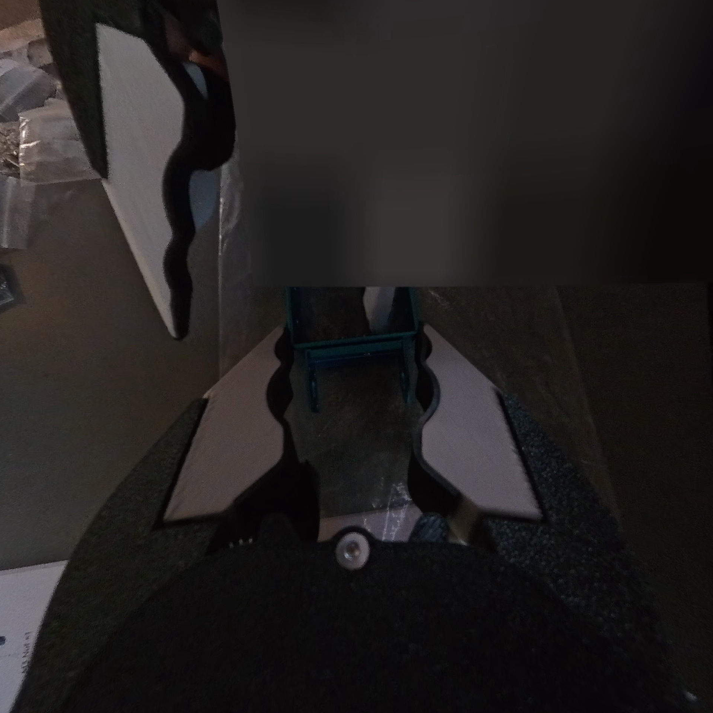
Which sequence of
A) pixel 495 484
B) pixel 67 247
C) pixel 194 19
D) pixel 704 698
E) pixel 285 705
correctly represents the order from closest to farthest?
pixel 285 705 < pixel 495 484 < pixel 194 19 < pixel 704 698 < pixel 67 247

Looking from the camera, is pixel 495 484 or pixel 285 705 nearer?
pixel 285 705

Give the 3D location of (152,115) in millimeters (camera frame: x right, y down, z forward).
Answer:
(-63, -75, 94)

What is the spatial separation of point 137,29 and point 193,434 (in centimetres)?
11.4

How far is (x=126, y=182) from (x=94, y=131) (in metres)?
0.015

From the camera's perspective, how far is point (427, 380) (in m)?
0.103

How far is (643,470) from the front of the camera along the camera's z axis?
0.138 m

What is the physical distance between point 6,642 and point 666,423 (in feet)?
1.007

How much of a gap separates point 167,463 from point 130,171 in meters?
0.097

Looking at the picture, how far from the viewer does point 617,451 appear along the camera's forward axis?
0.461ft

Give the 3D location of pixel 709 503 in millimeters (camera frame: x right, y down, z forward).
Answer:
(159, 66, 135)

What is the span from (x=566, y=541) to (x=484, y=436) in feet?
0.086

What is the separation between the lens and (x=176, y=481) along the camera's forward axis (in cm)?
6.7

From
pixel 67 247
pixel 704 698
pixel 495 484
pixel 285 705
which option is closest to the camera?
pixel 285 705

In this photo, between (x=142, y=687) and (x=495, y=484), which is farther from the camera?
(x=495, y=484)

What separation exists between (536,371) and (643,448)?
5.8cm

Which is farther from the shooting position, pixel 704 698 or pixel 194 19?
pixel 704 698

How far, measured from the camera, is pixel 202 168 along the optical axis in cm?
12.2

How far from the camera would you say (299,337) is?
14.6 cm

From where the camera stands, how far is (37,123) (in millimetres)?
183

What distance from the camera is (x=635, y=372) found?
0.149 meters

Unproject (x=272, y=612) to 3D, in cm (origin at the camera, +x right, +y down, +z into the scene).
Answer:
(-1.2, 3.8, 4.4)

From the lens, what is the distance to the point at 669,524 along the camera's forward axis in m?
0.133
